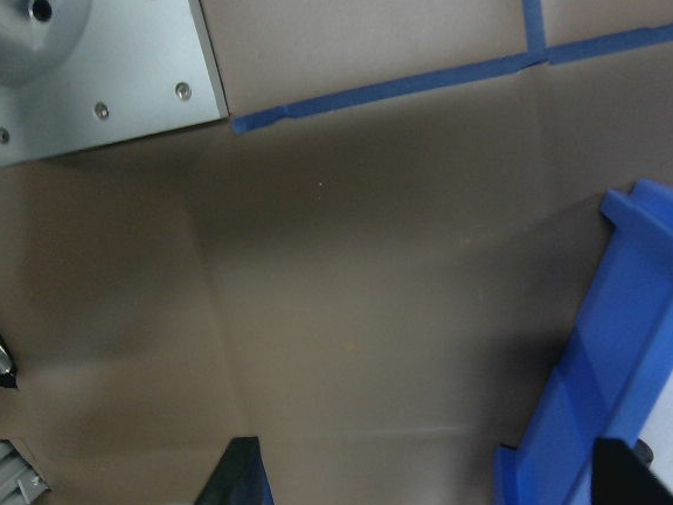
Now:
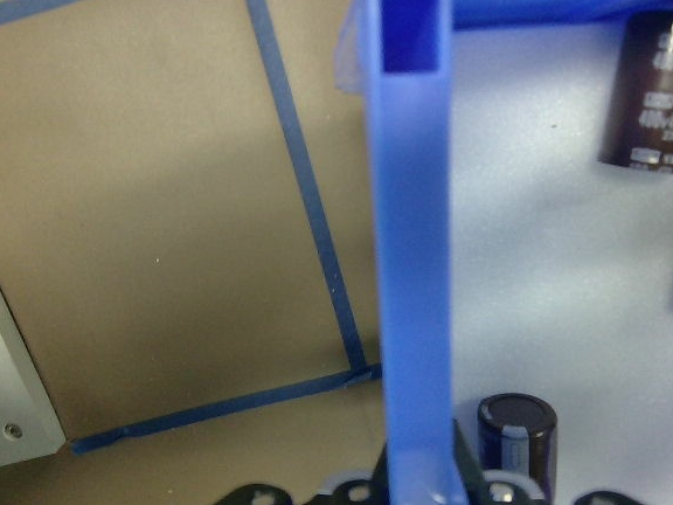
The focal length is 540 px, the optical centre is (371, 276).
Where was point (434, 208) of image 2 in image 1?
moved
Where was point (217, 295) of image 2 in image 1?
out of view
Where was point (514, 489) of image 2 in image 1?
on the gripper
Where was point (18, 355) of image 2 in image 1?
[197, 7]
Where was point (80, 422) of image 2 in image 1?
[243, 96]
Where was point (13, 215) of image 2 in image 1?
out of view
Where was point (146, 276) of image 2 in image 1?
out of view
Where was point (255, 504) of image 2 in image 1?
on the gripper
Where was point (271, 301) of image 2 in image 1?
out of view
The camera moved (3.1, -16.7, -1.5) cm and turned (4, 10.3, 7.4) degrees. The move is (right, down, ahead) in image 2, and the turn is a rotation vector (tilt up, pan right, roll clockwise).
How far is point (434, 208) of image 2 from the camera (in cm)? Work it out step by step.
Match in image 1: it moved, so can't triangulate
Depth by eye ~ 7.9 cm
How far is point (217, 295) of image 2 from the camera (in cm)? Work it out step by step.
Match in image 1: out of view, so can't triangulate
Depth by eye ~ 32.0 cm
